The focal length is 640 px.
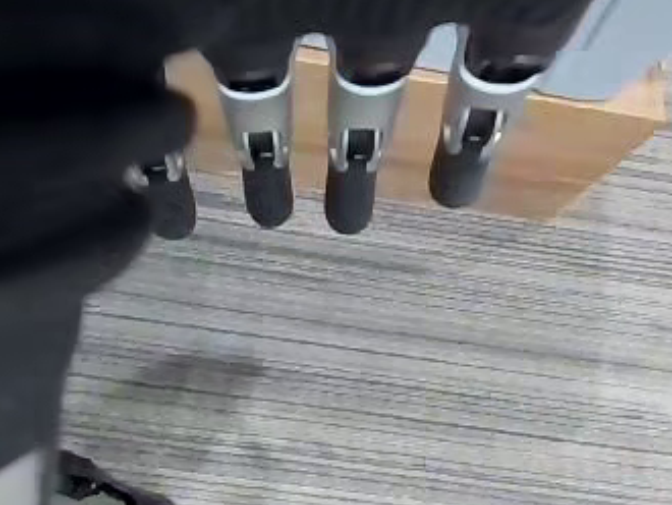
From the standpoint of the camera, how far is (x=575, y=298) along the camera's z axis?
67.7 centimetres

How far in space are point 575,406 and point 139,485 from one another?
1.343 ft

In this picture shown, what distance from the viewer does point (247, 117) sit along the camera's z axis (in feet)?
0.50

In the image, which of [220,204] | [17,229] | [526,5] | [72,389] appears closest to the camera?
[17,229]

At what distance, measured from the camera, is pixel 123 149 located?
6.3 centimetres

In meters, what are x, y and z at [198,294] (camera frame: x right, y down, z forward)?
(-0.130, 0.039, 0.585)

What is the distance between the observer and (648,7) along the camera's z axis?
17.65 inches

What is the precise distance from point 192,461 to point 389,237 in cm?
29.7

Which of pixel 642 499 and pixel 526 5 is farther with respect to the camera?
pixel 642 499

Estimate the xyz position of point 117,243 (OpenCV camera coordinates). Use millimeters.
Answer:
(-24, -1, 68)

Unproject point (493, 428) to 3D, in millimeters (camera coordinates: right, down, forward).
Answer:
(144, 163, 595)

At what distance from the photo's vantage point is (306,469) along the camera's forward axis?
1.772 ft

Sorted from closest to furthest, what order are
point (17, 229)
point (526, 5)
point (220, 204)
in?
point (17, 229)
point (526, 5)
point (220, 204)

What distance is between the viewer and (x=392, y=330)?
2.029ft

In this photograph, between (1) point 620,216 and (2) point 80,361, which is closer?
(2) point 80,361

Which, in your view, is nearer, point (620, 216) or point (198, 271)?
point (198, 271)

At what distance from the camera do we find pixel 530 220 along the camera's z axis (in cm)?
71.1

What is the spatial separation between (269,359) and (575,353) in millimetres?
302

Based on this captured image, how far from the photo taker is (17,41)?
0.169 ft

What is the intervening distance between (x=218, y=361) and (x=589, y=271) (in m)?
0.40

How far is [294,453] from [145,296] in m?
0.20

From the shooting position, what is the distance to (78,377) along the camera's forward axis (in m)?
0.52

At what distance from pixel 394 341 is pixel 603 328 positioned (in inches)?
8.55
